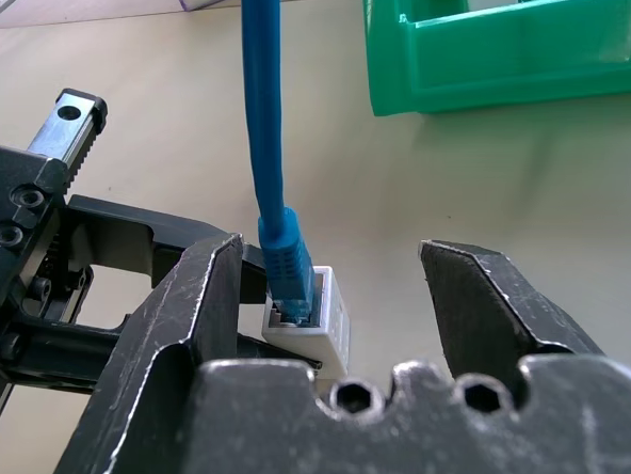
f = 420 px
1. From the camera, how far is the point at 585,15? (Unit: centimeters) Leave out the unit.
13.1
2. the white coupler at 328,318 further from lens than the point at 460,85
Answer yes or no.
no
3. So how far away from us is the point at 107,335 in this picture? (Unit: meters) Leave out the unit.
0.091
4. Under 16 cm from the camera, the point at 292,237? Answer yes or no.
yes
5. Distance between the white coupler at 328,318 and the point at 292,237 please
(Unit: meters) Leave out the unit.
0.035
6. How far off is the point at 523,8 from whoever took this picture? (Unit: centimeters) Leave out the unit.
13.4
